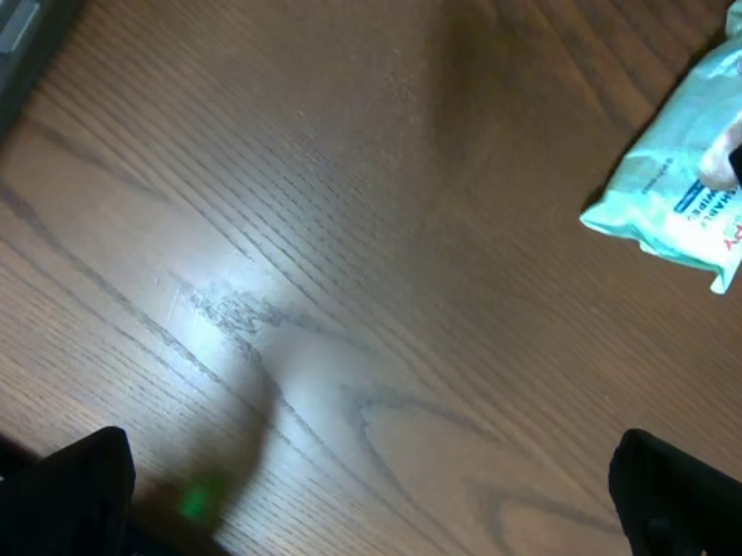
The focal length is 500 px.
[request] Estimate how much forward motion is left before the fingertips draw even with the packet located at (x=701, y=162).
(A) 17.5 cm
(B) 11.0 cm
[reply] (A)
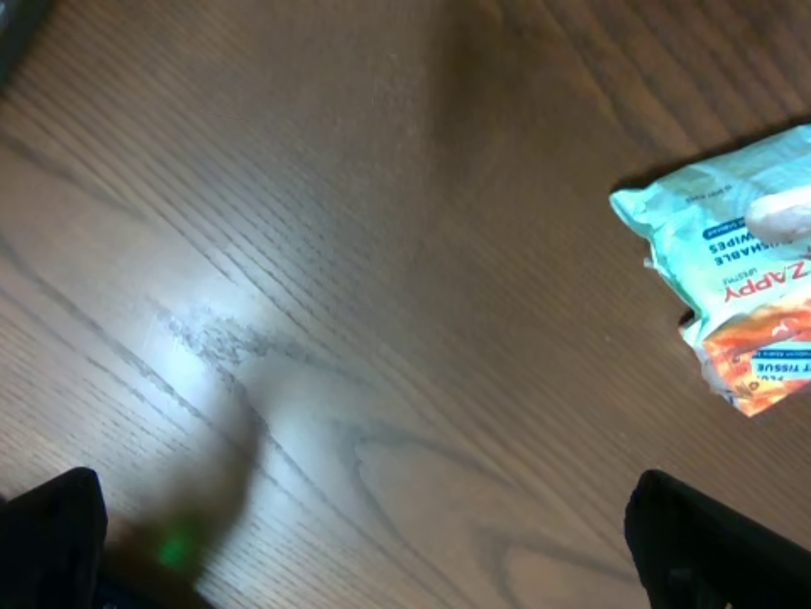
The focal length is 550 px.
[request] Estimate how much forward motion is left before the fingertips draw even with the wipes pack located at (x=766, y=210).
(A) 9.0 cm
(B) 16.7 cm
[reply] (B)
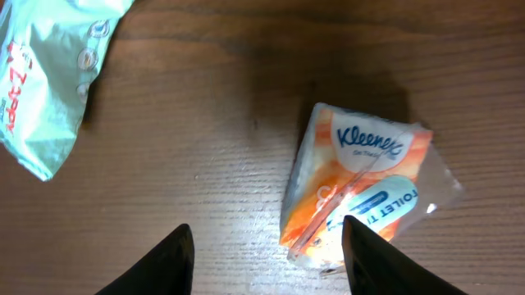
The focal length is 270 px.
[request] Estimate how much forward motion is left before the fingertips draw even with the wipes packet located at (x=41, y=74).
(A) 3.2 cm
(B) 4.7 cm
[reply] (B)
